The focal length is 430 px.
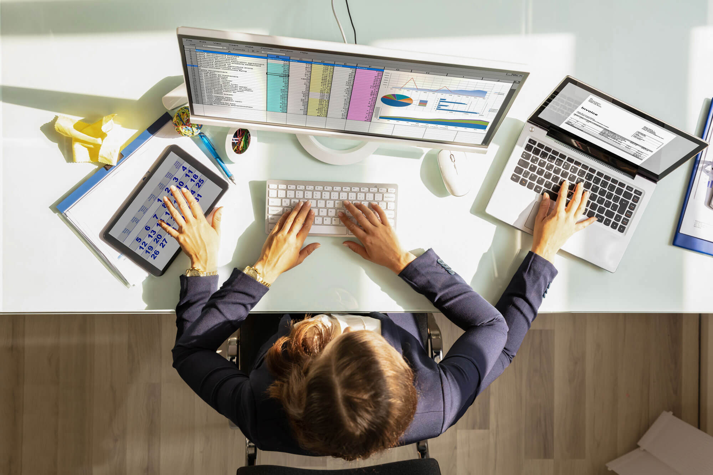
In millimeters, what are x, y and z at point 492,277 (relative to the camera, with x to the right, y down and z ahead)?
(358, 104, 1129)

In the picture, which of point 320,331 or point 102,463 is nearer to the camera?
point 320,331

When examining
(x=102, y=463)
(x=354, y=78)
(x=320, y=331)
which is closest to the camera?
(x=354, y=78)

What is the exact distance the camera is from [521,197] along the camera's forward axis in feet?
3.64

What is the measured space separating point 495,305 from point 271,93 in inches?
29.8

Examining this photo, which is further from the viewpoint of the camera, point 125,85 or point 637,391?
point 637,391

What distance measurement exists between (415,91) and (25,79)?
928 millimetres

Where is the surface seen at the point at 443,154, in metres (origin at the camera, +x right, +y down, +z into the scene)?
(0.22, -0.21, 1.07)

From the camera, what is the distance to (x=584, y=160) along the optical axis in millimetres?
1106

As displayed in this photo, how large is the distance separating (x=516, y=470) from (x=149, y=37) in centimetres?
198

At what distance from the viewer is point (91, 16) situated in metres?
1.03

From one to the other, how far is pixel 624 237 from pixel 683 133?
0.28 m

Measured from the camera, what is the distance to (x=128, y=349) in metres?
1.64

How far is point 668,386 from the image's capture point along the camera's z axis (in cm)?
181

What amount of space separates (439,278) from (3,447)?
5.81 ft

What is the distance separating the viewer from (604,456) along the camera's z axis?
1776mm

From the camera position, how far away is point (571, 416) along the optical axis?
1770mm

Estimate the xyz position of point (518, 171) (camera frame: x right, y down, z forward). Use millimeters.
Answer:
(416, -171, 1107)

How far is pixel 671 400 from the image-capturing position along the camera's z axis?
1804 mm

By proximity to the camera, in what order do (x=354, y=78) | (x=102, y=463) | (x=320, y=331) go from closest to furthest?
1. (x=354, y=78)
2. (x=320, y=331)
3. (x=102, y=463)

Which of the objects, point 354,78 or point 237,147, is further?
point 237,147

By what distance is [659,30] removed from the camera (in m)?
1.15

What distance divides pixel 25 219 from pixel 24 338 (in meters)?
0.87
